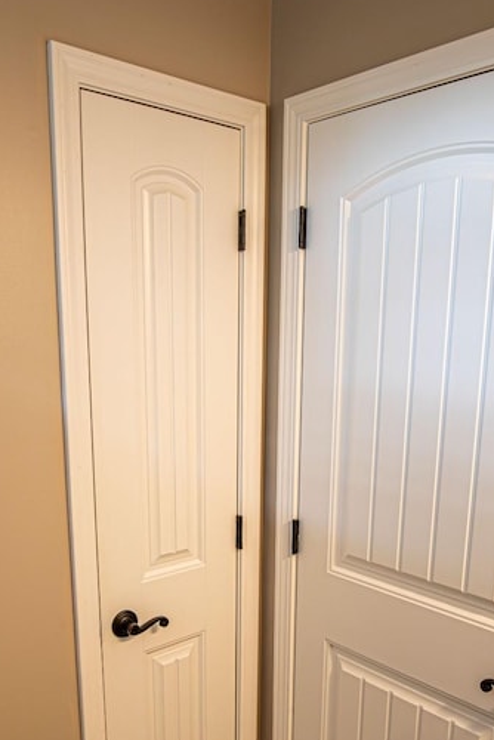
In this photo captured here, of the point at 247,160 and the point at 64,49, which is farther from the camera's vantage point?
the point at 247,160

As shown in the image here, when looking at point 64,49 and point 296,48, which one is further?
point 296,48

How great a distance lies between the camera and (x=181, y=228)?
1.70m

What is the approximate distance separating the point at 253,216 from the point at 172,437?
0.60 m

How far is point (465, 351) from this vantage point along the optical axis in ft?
4.69

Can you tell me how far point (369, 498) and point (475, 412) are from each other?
351mm

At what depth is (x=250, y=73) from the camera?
1.85m

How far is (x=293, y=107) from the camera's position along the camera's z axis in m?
1.81

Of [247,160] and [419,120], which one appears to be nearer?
[419,120]

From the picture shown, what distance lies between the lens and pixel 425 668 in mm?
1479

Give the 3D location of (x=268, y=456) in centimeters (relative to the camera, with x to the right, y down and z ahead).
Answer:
(6, 25, 188)

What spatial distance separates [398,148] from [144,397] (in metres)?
0.79

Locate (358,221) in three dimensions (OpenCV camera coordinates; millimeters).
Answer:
(259, -328, 1659)

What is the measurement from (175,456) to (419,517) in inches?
24.4

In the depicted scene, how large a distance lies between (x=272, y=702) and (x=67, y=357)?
3.84 ft

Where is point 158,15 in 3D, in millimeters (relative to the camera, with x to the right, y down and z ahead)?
(-196, -763, 1682)

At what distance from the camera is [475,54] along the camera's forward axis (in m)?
1.44

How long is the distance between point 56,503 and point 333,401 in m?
0.71

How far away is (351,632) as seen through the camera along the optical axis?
165cm

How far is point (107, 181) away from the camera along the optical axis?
157cm

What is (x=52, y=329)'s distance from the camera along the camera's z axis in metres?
1.49
